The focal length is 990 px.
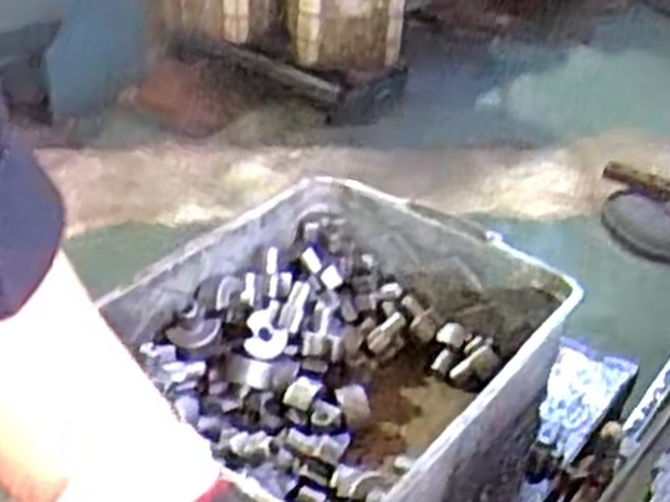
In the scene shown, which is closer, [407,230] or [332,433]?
[332,433]

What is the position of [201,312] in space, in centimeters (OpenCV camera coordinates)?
(-11.4, 5.4, 86.3)

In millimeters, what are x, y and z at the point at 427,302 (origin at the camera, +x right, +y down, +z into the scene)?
(94, 52, 989)

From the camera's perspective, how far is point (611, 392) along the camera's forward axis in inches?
38.93

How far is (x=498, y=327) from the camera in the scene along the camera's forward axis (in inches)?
37.56

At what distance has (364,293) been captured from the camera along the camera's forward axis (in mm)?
1003

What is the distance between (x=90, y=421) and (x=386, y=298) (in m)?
0.626

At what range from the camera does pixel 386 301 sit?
990mm

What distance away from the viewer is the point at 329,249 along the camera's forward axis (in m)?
1.018

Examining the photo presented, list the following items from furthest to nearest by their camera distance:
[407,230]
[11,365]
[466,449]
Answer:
[407,230] > [466,449] > [11,365]

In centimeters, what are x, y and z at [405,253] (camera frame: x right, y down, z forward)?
(7.1, 0.3, 98.4)

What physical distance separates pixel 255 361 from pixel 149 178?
6.931ft

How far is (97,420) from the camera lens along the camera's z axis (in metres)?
0.384

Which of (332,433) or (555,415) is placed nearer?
(332,433)

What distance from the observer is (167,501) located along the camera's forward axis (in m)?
0.381

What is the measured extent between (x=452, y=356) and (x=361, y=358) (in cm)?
9.4

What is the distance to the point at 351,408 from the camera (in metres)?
0.898

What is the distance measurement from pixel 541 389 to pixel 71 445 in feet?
2.027

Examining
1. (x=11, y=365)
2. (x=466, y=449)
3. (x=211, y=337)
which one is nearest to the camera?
(x=11, y=365)

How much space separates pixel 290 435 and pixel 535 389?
0.241 meters

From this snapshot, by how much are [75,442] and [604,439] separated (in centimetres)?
45.3

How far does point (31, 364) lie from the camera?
1.265ft
